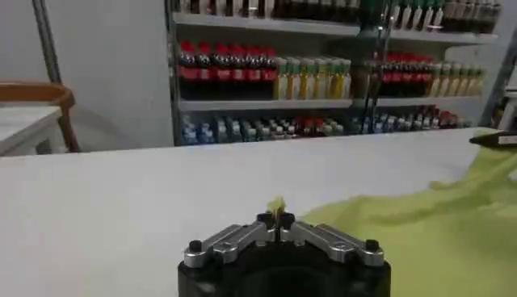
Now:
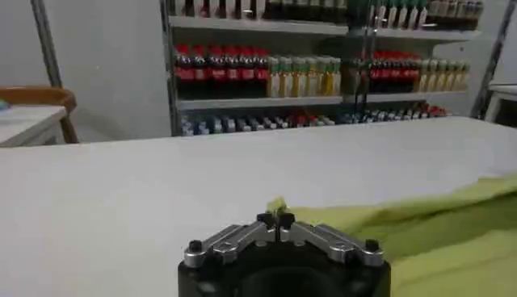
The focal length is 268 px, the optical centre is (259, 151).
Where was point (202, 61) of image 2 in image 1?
[206, 60]
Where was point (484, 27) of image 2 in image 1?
[500, 30]
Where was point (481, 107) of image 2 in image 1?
[494, 114]
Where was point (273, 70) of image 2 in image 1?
[280, 71]
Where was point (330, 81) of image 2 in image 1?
[340, 84]
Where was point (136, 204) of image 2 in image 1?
[128, 235]
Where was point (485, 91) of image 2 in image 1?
[499, 97]
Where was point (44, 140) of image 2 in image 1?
[38, 142]
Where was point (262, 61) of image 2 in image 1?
[269, 62]
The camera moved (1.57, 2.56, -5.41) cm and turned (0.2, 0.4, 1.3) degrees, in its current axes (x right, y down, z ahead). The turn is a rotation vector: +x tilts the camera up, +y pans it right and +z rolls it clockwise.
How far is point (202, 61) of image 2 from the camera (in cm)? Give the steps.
Match in image 1: (206, 60)
Lens distortion: small
With the camera's turn undone = (206, 60) rotated by (-0.2, -0.4, -1.3) degrees = (202, 62)
Disparity in y = 62 - 61 = 1 px, too small to triangulate
Depth by eye ≈ 121.5 cm
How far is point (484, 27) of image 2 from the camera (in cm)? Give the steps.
Match in image 1: (500, 30)
Lens distortion: small
With the camera's turn undone = (500, 30) rotated by (-0.2, -0.4, -1.3) degrees = (493, 26)
Disparity in x = 493 - 484 = 9 px, too small to triangulate
Depth by eye ≈ 202.5 cm
